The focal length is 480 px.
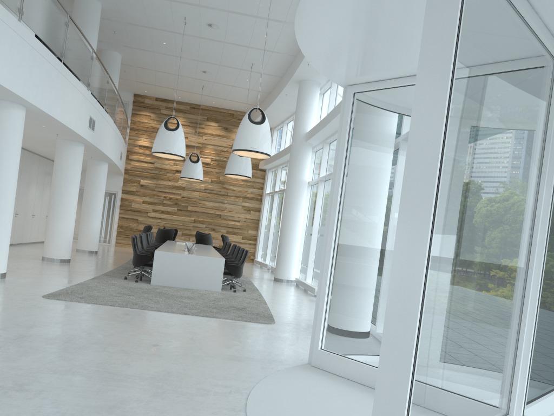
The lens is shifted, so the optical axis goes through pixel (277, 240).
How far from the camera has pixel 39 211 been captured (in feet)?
56.2

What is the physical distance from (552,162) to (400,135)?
2918mm

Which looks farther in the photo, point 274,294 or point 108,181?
point 108,181

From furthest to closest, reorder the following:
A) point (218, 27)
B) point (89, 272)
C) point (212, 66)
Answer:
1. point (212, 66)
2. point (218, 27)
3. point (89, 272)

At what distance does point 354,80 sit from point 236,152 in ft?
18.9

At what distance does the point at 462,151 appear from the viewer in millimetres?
2197

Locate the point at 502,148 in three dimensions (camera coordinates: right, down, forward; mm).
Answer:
(988, -407, 2099)

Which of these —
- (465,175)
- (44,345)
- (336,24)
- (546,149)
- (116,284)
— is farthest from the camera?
(116,284)

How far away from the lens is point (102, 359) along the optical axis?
458cm

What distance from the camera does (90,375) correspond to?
410 cm

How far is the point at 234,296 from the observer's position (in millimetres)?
10028

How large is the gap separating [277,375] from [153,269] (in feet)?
19.8

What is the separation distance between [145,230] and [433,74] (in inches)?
659

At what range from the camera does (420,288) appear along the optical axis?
2.25m

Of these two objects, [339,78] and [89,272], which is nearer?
[339,78]

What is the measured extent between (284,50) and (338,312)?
421 inches

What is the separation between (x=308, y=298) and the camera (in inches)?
452

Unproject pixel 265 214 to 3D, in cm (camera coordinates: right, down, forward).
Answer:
(-50, -121, 2155)

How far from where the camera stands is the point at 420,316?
226 centimetres

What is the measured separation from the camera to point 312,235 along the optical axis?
545 inches

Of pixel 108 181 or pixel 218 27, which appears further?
pixel 108 181

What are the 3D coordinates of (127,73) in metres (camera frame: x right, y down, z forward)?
(-5.62, -6.30, 18.01)

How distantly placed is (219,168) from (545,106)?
20.0 m
